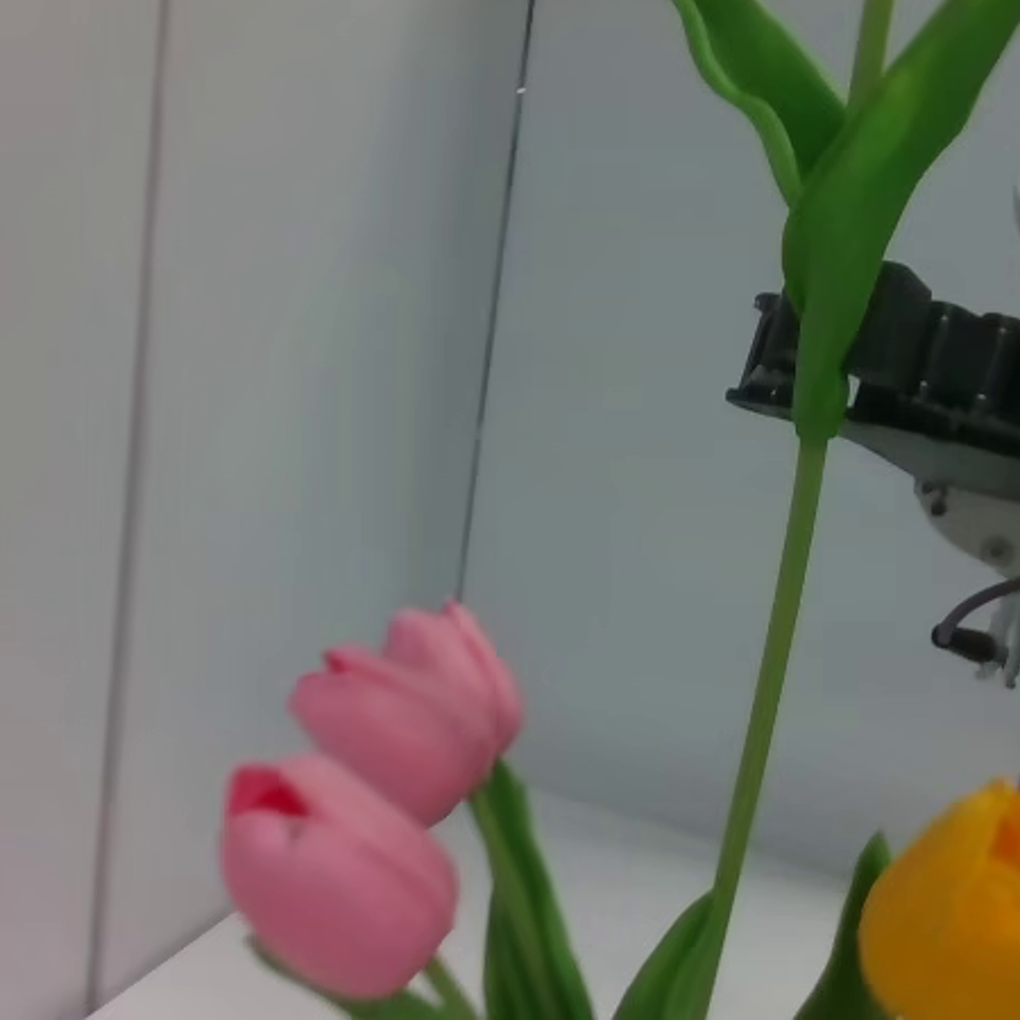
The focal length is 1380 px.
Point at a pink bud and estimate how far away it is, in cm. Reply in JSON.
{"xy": [338, 882], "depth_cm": 23.1}
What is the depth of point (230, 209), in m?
0.71
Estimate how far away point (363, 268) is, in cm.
86.0
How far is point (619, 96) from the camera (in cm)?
104.4
